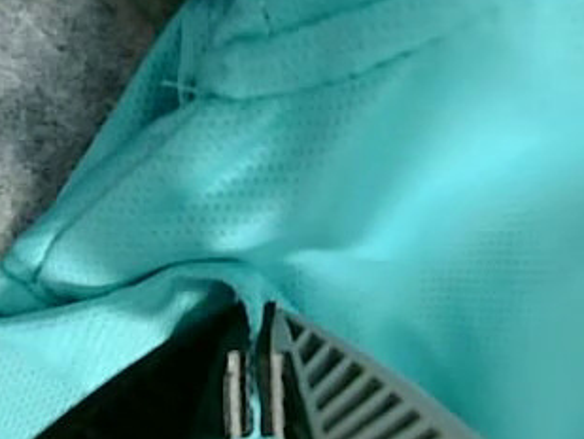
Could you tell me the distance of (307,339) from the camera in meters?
0.118

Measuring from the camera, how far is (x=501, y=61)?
113mm

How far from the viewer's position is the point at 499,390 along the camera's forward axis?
0.143 metres

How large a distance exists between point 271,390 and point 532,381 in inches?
1.87

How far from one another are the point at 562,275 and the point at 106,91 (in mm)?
75

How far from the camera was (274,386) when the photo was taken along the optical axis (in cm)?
11.8

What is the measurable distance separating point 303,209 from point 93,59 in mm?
39

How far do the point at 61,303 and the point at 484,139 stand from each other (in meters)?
0.073

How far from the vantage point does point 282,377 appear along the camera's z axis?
11.6 centimetres

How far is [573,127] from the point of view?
121 millimetres

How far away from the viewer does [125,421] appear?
100 mm

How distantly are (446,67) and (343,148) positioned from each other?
0.018m

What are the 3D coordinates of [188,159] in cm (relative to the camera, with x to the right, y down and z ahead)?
(-1.5, -0.9, 12.5)

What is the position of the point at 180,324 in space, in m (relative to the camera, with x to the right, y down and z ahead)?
(-0.018, 0.017, 0.137)

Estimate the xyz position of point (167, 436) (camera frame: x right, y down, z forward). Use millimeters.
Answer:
(-14, 25, 100)

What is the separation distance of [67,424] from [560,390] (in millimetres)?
81

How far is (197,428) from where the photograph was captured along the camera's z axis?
4.10 inches

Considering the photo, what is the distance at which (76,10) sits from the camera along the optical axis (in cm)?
12.6

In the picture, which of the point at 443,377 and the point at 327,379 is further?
the point at 443,377

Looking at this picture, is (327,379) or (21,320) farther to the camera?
(21,320)
